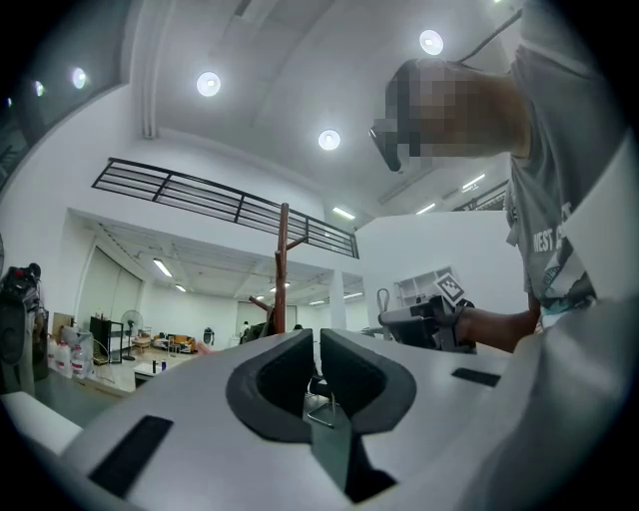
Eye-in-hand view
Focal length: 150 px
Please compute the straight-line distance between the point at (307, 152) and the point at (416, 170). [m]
Approximately 4.03 m.

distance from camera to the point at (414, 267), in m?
Looks like 2.62 m.

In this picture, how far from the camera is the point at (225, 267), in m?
Looks like 3.26 m.

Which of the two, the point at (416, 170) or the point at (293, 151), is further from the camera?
The point at (416, 170), it's more distant.

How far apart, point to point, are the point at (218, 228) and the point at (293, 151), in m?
~3.35 m

